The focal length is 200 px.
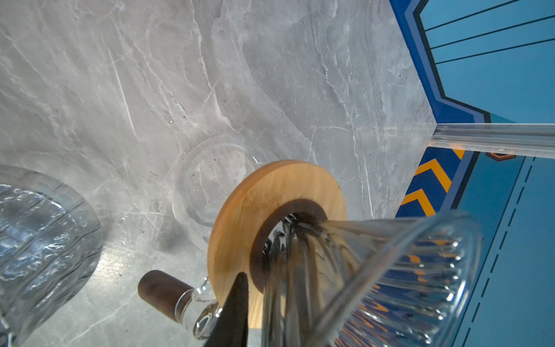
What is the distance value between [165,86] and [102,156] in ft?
0.25

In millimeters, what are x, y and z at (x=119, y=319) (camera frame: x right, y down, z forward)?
(-155, 133, 190)

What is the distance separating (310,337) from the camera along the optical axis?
0.203ft

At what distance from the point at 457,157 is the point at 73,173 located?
682mm

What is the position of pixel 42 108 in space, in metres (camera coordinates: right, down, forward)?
(-0.169, -0.043, 0.134)

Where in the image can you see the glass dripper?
(376, 273)

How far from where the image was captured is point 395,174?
1.380ft

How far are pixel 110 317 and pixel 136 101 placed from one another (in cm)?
19.2

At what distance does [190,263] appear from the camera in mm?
217

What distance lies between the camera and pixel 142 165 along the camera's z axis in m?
0.17

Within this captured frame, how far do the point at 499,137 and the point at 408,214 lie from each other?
22.9 cm

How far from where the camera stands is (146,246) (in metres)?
0.19

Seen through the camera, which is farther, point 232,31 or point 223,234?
point 232,31

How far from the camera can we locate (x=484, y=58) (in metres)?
0.35

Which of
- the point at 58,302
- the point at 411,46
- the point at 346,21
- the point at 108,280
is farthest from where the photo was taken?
the point at 411,46

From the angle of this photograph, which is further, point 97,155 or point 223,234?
point 97,155

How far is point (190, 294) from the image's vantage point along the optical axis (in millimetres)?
128

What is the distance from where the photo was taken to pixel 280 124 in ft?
0.81
